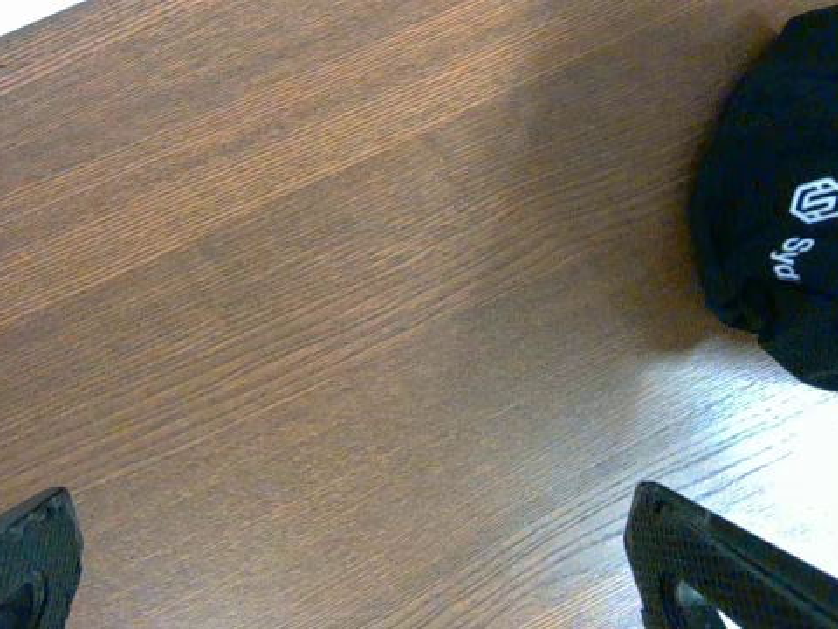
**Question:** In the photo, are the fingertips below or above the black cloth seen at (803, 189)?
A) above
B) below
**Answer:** B) below

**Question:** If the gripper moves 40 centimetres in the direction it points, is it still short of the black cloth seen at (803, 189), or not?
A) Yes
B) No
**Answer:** B) No

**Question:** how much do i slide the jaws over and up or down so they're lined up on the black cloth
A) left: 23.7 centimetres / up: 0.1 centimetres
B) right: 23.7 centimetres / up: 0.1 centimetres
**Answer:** B) right: 23.7 centimetres / up: 0.1 centimetres

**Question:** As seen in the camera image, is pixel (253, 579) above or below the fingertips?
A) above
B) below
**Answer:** B) below

